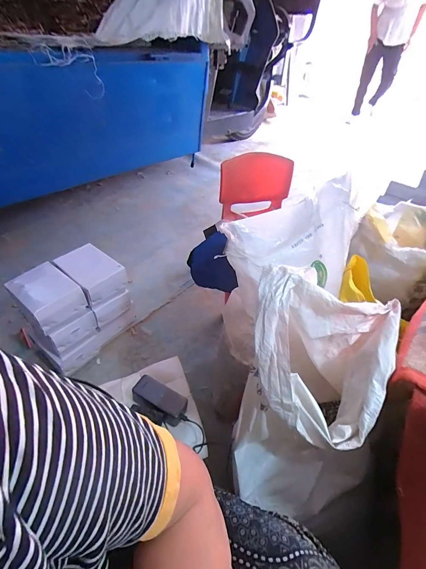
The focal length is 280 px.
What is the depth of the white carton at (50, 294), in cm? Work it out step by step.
Opposite edges: (32, 268), (66, 322)
Actual size ≈ 18.0 cm
Size in the image = √((66 − 32)² + (322 − 268)²) = 64 px
Depth = focal length × actual size / size in the image = 280 × 18.0 / 64 = 78.8 cm
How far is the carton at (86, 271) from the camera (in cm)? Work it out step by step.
Opposite edges: (75, 249), (115, 294)
Actual size ≈ 18.4 cm
Size in the image = √((115 − 75)² + (294 − 249)²) = 60 px
Depth = focal length × actual size / size in the image = 280 × 18.4 / 60 = 85.9 cm
